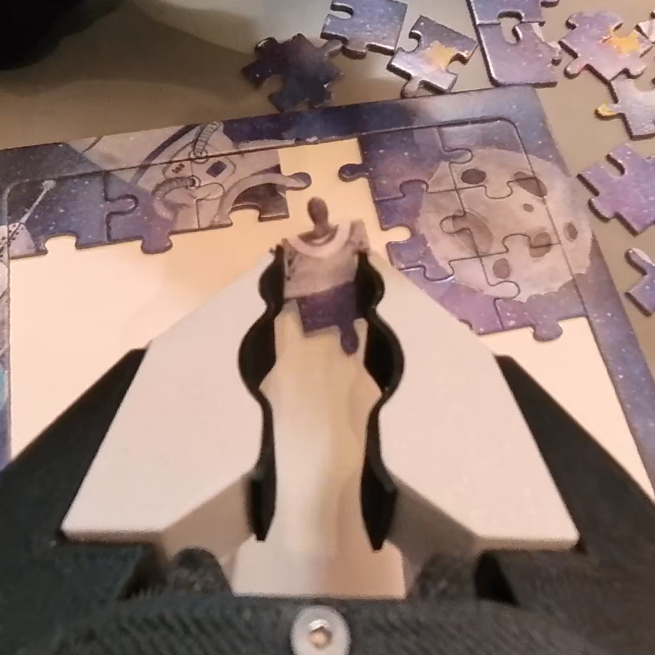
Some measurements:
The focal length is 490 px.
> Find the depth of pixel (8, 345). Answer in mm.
153 mm.
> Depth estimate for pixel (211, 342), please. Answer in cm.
9.5 cm.
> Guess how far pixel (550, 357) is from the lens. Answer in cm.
16.5 cm.
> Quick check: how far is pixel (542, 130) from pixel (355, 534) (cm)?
16.2 cm.
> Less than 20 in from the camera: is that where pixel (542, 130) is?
Yes.
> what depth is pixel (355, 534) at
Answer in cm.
14.6 cm.
